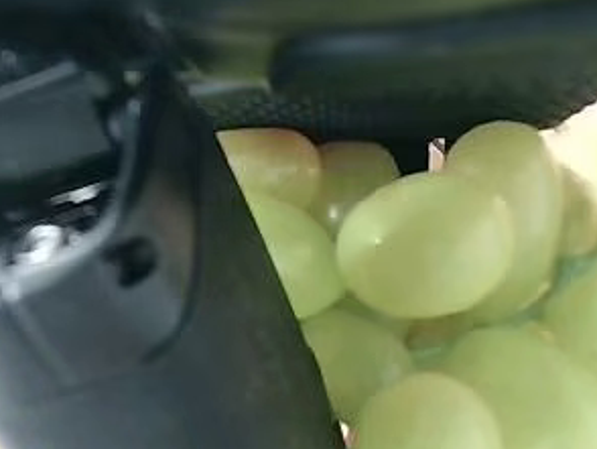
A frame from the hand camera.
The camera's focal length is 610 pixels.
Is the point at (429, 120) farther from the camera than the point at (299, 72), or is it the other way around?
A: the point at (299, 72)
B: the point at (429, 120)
B
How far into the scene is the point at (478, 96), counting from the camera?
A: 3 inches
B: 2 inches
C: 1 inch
A
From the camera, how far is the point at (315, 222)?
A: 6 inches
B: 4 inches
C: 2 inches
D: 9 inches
B
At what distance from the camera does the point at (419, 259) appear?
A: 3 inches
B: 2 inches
A
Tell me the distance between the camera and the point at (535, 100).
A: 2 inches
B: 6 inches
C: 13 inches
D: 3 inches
D
